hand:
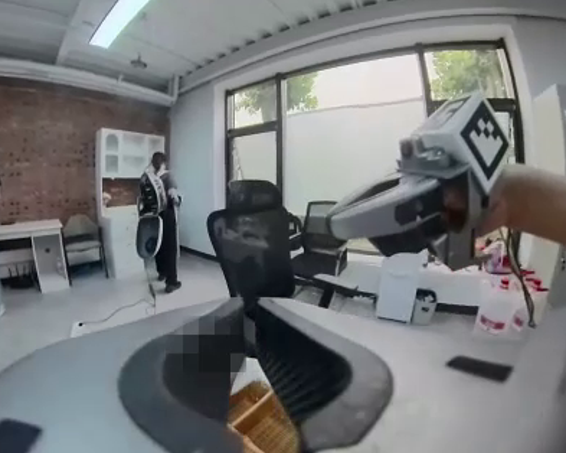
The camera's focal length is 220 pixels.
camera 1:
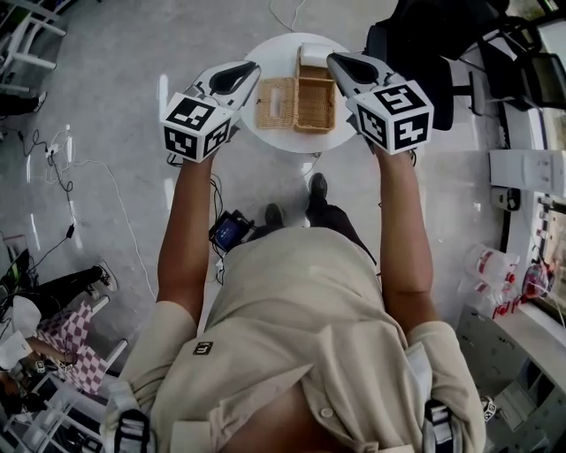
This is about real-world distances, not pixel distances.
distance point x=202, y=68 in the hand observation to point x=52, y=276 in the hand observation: 3.57 m
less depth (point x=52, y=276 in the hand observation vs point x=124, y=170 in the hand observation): point x=52, y=276 in the hand observation
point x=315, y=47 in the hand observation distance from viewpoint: 1.94 m
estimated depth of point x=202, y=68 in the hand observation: 2.57 m
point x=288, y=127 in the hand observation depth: 2.70 m
